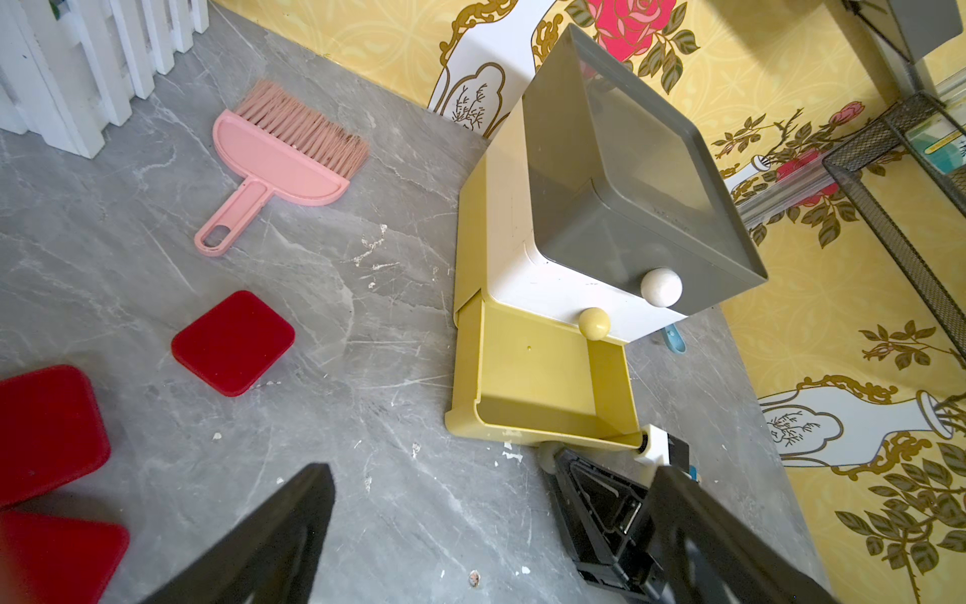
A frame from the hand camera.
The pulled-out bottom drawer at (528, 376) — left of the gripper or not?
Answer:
no
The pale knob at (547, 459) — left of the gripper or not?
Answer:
no
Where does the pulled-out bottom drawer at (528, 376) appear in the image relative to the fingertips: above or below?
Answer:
above
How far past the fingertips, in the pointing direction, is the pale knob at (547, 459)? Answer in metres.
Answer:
0.156 metres
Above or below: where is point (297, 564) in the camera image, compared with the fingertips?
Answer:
below
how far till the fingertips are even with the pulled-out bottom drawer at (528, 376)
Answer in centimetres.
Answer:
23.8 centimetres
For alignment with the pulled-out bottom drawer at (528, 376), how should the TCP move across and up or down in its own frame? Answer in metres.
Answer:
0.048 metres to the right, then 0.163 metres down
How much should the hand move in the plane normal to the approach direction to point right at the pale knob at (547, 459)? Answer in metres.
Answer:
0.058 metres to the right, then 0.188 metres down
